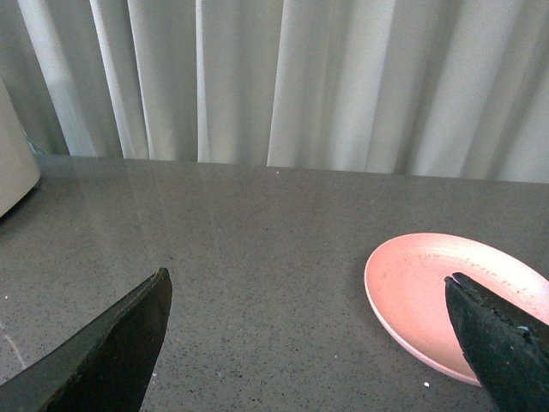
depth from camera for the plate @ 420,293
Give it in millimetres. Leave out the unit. 421
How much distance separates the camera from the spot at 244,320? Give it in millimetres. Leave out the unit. 388
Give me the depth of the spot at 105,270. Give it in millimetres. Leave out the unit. 461
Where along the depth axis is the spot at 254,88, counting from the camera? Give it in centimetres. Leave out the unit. 67.3
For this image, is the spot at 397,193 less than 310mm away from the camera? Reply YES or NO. NO
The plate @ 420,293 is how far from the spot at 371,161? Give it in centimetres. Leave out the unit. 35.9
